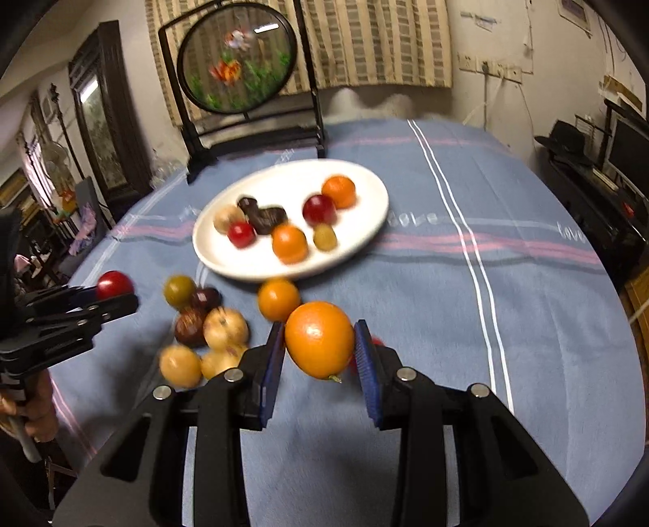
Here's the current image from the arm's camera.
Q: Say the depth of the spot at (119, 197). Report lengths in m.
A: 1.334 metres.
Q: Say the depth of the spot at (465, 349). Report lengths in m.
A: 0.169 metres.
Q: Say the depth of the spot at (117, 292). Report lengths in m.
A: 0.157 metres.
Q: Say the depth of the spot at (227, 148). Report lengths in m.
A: 0.557 metres.
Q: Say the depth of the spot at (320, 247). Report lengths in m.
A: 0.260 metres.
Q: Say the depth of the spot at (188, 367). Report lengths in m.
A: 0.172 metres.
